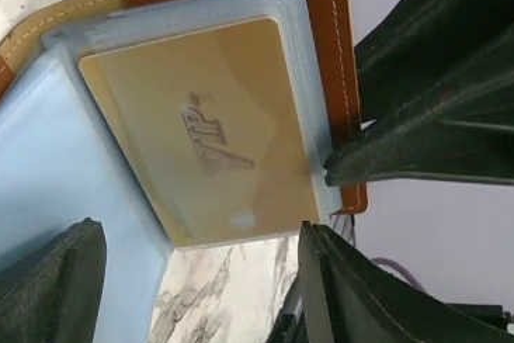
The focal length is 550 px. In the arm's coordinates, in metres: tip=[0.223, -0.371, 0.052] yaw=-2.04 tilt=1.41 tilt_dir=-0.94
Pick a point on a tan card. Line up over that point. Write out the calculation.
Tan card: pixel (205, 138)
Spot straight below the gripper: (69, 239)
Error right in the image ≈ 0.010 m
Error up in the image ≈ 0.030 m
Image right, in the arm's axes = (cos(yaw), sin(yaw)) = (cos(-2.04), sin(-2.04)) = (-0.452, -0.892)
Image up, in the arm's axes = (-sin(yaw), cos(yaw)) = (0.892, -0.452)
Move = error right × image right + error up × image up = 0.010 × (-0.452, -0.892) + 0.030 × (0.892, -0.452) = (0.022, -0.022) m
Goal = tip + move = (0.223, -0.371) + (0.022, -0.022) = (0.245, -0.393) m
Distance to move = √(0.022² + (-0.022)²) = 0.031 m
Lined up to begin with (within 0.02 m)? 0.031 ≥ 0.02, so no
